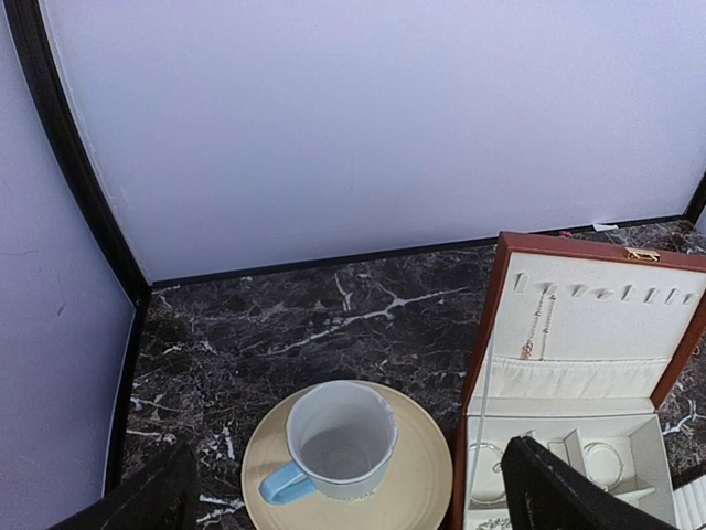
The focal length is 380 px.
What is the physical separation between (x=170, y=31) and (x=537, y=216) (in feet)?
1.99

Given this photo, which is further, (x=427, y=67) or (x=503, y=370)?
(x=427, y=67)

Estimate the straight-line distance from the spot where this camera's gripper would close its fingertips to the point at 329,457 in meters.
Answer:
0.28

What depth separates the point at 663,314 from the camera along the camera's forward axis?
10.06 inches

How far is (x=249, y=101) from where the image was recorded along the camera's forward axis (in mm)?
400

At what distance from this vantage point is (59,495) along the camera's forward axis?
0.26m

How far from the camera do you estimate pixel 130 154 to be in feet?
1.36

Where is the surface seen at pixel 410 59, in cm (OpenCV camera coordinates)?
(7.8, -24.0, 39.0)

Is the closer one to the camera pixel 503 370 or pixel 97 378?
pixel 503 370

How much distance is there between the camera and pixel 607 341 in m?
0.28

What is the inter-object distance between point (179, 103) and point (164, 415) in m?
0.36

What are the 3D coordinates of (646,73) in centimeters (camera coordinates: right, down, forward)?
(48.3, -30.7, 41.2)

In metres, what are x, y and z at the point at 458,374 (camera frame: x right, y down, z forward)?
(0.133, 0.125, 0.413)

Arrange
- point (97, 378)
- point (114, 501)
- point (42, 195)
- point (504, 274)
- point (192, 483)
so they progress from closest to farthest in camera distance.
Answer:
1. point (114, 501)
2. point (192, 483)
3. point (504, 274)
4. point (42, 195)
5. point (97, 378)

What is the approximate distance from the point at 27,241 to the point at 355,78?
40.9cm

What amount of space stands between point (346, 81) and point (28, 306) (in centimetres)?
42.9

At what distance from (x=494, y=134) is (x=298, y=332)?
37.4 cm

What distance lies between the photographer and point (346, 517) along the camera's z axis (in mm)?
299

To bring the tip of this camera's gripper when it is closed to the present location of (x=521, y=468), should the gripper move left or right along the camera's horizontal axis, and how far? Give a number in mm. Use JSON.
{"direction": "right", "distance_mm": 43}

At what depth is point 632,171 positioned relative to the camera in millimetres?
547

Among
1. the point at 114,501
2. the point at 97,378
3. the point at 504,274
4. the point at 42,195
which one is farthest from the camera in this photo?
the point at 97,378

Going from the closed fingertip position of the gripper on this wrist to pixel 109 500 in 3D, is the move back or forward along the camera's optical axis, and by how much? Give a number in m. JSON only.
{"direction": "back", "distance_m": 0.034}

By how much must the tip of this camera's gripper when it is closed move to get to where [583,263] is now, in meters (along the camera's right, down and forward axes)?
(0.180, -0.056, 0.157)

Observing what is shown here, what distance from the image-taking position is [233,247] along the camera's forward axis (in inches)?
21.33

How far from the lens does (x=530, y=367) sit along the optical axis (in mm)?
302

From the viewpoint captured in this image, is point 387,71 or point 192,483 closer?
point 192,483

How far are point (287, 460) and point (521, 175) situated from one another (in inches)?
19.71
